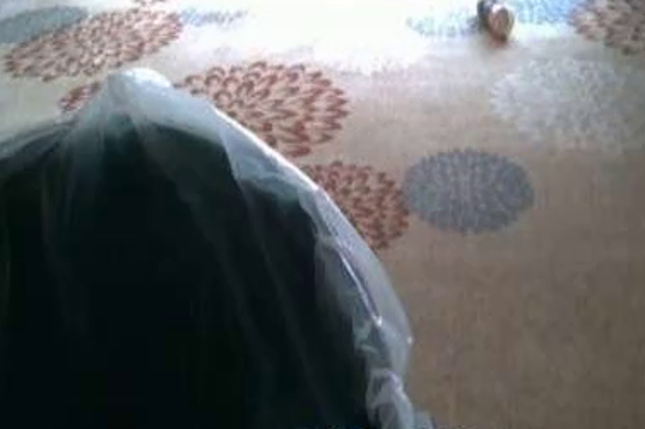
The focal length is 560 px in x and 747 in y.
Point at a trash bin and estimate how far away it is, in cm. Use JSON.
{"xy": [108, 311], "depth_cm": 22.6}
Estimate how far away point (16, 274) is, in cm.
21.9
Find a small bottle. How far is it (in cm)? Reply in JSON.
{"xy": [497, 16], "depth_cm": 158.4}
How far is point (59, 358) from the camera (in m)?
0.224
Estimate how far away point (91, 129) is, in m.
0.223
